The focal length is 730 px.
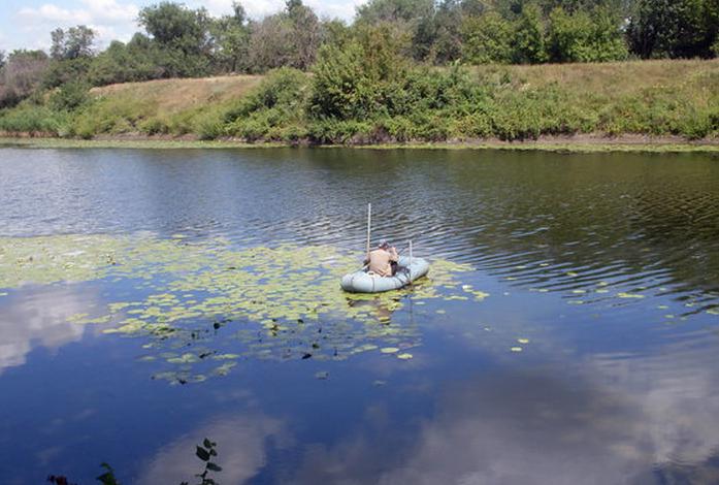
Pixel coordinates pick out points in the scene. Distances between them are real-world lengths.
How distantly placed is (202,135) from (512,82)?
2745cm

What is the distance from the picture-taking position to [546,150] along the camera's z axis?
46125 mm

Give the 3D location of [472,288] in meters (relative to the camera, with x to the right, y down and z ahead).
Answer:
(2.49, 1.01, 16.00)

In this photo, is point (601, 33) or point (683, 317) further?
point (601, 33)

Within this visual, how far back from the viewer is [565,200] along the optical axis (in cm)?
2731

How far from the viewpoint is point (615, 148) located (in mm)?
45312

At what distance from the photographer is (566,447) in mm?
9156

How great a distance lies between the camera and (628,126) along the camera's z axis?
48500mm

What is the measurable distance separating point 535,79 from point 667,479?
53793 millimetres

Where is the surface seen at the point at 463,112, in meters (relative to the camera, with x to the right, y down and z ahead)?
(7.96, -9.89, 55.59)

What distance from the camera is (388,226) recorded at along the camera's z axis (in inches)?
930

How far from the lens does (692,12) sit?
200 ft

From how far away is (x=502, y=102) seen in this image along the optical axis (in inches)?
2195

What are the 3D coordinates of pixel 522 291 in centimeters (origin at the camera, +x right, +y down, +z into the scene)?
(353, 106, 1578)

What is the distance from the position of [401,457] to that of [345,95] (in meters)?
51.2

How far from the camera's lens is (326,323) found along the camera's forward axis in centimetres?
1380

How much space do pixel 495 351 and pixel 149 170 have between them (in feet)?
109

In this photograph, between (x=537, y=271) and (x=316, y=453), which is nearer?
(x=316, y=453)

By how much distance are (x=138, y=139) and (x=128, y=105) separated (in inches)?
363

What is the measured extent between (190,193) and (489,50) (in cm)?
4791

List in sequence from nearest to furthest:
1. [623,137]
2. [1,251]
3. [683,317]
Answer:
[683,317], [1,251], [623,137]

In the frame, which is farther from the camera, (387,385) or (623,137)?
(623,137)

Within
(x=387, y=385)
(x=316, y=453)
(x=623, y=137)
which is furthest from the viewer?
(x=623, y=137)
